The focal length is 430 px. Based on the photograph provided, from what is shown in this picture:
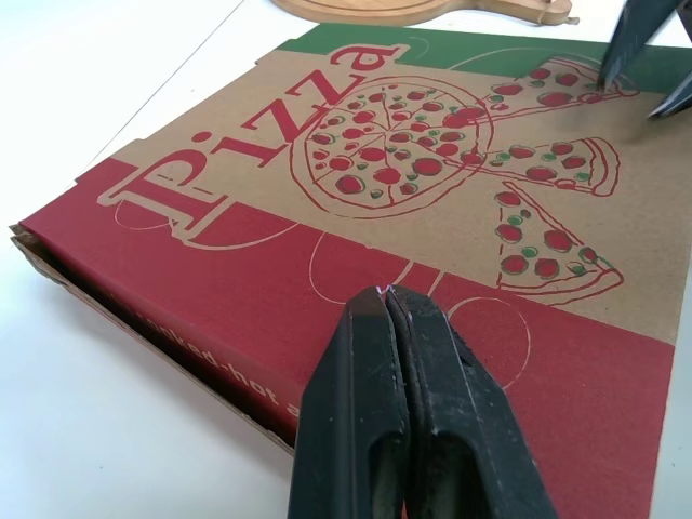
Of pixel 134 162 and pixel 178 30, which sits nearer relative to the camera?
pixel 134 162

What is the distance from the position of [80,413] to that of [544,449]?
16.8cm

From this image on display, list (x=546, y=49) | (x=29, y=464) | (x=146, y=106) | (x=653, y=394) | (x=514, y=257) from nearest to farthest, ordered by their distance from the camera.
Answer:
(x=653, y=394), (x=514, y=257), (x=29, y=464), (x=546, y=49), (x=146, y=106)

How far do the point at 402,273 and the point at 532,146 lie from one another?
74mm

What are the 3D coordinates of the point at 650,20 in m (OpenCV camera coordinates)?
(0.100, -0.080, 0.139)

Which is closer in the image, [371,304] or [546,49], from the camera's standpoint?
[371,304]

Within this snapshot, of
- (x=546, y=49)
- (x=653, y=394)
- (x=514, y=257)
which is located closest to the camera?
(x=653, y=394)

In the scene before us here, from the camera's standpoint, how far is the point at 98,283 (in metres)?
0.144

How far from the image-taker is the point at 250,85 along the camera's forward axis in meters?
0.221

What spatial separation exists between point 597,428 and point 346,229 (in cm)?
8.2

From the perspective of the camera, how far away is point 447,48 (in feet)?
0.711

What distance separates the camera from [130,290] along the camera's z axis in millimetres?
130

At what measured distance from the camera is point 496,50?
0.206m

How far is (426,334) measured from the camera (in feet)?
0.243

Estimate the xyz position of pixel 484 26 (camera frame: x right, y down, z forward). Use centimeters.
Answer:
(12.6, -21.5, 38.7)

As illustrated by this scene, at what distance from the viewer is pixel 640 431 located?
0.081m

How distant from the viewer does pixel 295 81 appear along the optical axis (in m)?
0.218

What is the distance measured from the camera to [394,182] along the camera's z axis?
0.485 feet

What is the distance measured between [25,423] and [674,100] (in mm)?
268

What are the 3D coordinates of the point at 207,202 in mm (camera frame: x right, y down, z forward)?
(-51, -21, 155)

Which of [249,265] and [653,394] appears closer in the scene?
[653,394]

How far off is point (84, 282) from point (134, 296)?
0.042 metres

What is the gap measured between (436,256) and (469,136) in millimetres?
65
